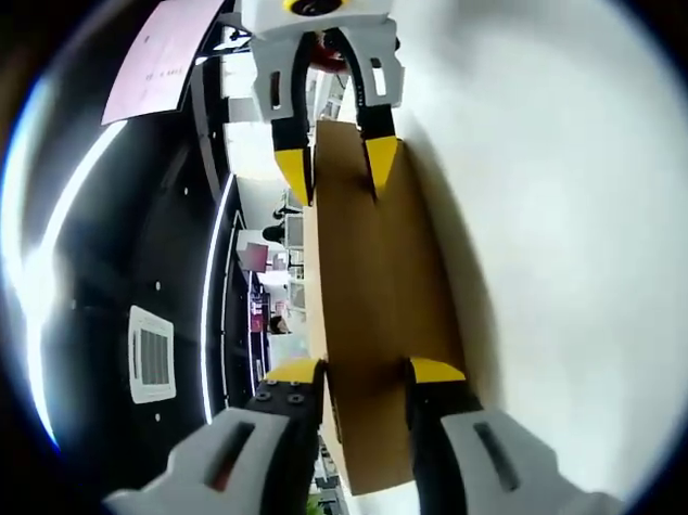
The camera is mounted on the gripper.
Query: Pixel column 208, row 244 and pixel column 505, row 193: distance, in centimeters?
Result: 491.0 centimeters.
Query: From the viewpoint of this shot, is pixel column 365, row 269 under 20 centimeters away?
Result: Yes.
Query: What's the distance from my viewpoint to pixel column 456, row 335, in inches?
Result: 5.5 inches.
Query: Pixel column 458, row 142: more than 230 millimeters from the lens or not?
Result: No.
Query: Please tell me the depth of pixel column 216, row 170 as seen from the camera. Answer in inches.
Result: 175.8 inches.
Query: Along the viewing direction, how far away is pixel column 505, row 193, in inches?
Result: 4.0 inches.
